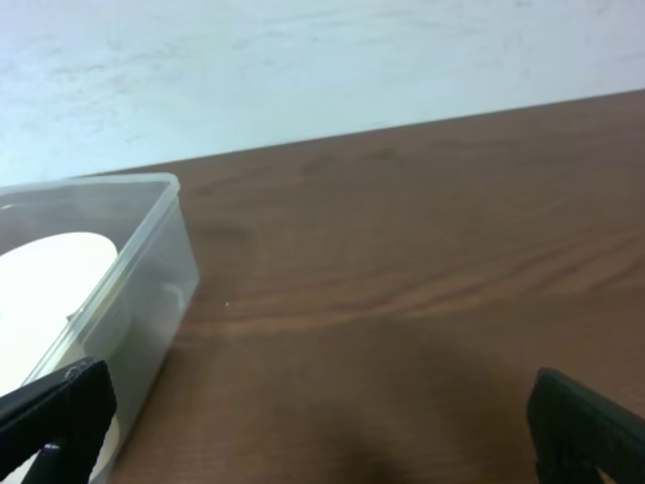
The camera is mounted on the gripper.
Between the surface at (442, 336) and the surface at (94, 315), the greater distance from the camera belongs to the surface at (442, 336).
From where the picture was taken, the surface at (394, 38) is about five hundred fifty millimetres away.
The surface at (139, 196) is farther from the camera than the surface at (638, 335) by fifty-nine millimetres.
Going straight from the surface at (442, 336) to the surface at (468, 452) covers eighty-two millimetres.
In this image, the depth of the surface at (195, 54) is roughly five hundred twenty-nine millimetres.
